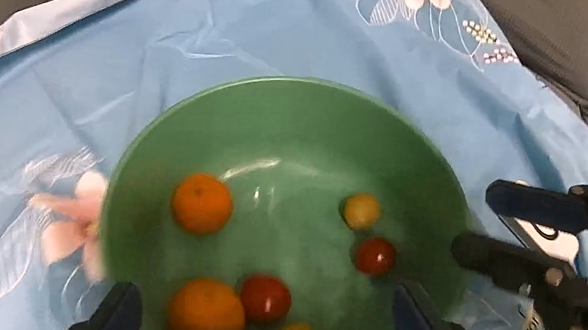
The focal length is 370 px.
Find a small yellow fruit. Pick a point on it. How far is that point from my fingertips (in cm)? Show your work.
Where the fingertips would meet: at (270, 284), depth ≈ 13.1 cm
Small yellow fruit: at (360, 212), depth ≈ 25.5 cm
Ahead = object depth - fingertip depth = 25.5 - 13.1 = 12.4 cm
Right of the fingertips ≈ 6.4 cm
Down from the fingertips ≈ -1.9 cm
Total distance = √(ahead² + right² + down²) = √(12.4² + 6.4² + (-1.9)²) = 14.1 cm
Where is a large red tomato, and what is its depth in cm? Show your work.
Location: (265, 295)
Edges: (240, 299), (291, 299)
Apparent size = 291 - 240 = 51 px
Real size ≈ 3.1 cm
Distance from the camera = focal length × real size / apparent size = 370 × 3.1 / 51 = 22.5 cm
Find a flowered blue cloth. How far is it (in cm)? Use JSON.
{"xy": [8, 175], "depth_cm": 27.4}
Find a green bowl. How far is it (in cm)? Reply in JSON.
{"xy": [291, 146], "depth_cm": 27.9}
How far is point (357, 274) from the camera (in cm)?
24.6
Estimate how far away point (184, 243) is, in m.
0.247
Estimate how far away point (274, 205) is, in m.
0.273
